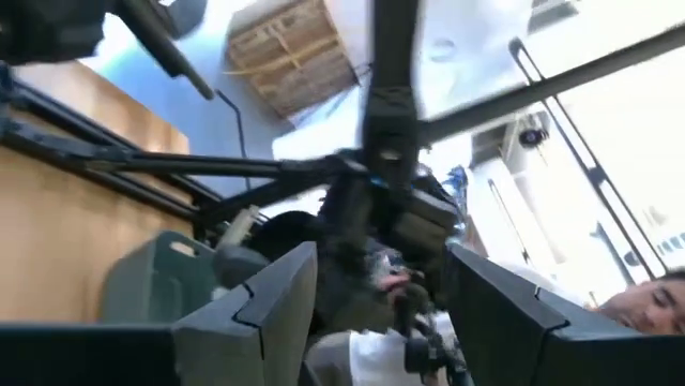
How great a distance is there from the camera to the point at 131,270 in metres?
0.366

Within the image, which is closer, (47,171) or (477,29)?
(47,171)

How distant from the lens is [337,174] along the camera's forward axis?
32.7 cm

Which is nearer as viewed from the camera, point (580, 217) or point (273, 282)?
point (273, 282)

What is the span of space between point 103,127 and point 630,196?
2.738 m

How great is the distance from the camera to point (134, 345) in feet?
0.116

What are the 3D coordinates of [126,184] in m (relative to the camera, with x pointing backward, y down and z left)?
(-0.456, -0.015, 0.290)

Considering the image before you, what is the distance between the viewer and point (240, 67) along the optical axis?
3.287 meters

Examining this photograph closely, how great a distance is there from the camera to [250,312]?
62mm

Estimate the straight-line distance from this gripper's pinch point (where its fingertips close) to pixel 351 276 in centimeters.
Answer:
18.0

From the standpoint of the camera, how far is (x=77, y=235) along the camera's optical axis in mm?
383

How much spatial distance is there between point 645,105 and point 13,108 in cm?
316.0

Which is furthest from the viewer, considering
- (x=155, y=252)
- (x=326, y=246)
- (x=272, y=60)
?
(x=272, y=60)

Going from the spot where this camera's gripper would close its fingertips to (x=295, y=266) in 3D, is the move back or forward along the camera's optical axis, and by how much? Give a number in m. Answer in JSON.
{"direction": "back", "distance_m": 0.025}

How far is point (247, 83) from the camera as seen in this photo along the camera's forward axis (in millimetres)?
3434

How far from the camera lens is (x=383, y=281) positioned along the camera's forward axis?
0.987ft

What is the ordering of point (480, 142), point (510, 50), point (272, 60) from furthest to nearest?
point (480, 142)
point (272, 60)
point (510, 50)

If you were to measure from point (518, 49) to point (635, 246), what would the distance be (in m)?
1.709

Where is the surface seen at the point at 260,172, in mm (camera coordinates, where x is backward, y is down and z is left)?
(-496, -35, 121)

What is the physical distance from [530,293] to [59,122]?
49.7 cm

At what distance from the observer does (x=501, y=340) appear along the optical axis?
0.234 feet

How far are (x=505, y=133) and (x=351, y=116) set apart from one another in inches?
102.85

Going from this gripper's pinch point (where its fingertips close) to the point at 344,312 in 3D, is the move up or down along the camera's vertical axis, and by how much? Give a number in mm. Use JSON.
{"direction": "down", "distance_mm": 72}

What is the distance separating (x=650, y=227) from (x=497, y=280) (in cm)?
270.7

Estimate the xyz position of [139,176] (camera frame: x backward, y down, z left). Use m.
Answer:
(-0.487, -0.028, 0.291)

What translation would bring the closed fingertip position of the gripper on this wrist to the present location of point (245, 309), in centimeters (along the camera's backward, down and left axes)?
(4.6, 0.2, 2.9)

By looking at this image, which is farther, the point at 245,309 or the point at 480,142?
the point at 480,142
